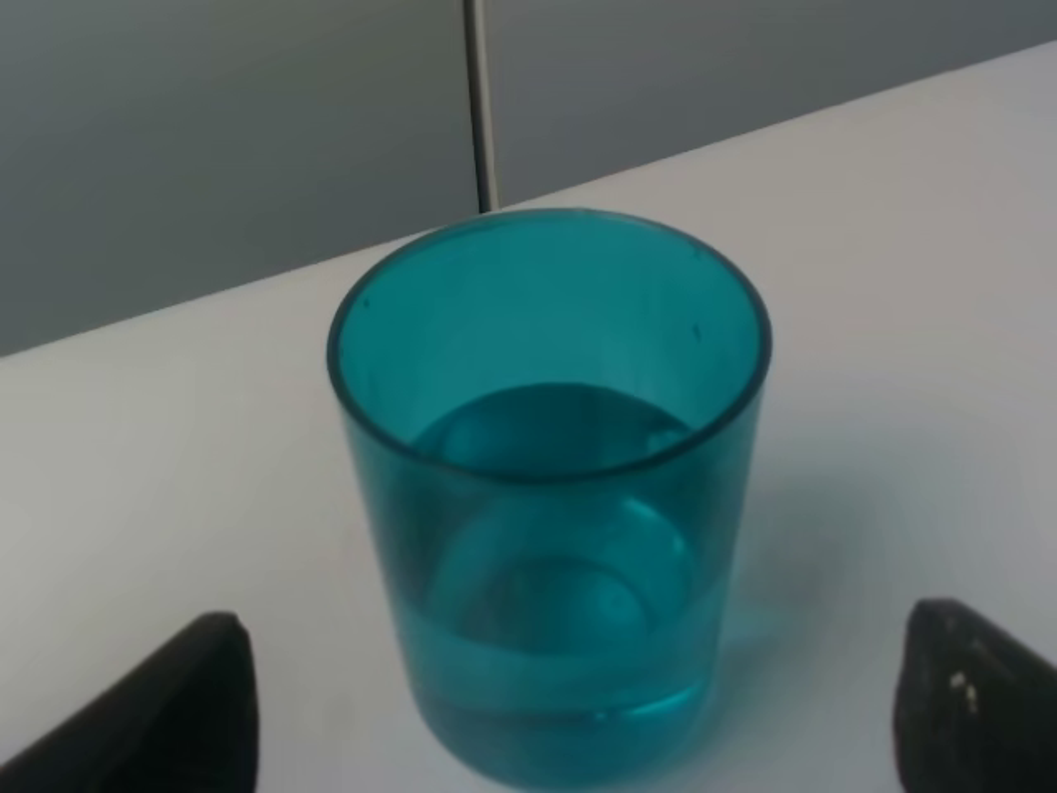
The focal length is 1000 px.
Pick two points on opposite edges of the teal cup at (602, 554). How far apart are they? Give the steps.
Physical size ≈ 11.0 cm
Endpoints: (514, 212), (654, 754)
Apparent size = √((654 − 514)² + (754 − 212)²) = 560 px
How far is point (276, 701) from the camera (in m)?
0.21
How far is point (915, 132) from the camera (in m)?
0.40
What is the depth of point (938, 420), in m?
0.28
